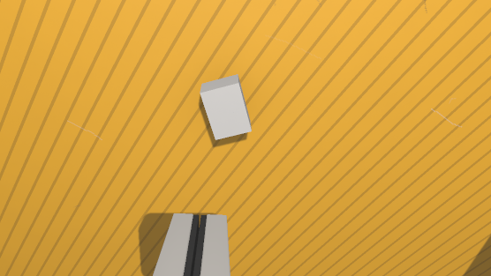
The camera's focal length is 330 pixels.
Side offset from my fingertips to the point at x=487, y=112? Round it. right by 20 centimeters
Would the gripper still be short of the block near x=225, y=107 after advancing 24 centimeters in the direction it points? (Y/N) N
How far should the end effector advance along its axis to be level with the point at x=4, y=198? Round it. 12 centimeters
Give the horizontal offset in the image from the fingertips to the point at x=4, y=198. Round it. left by 18 centimeters
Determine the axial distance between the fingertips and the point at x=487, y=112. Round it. 13 centimeters
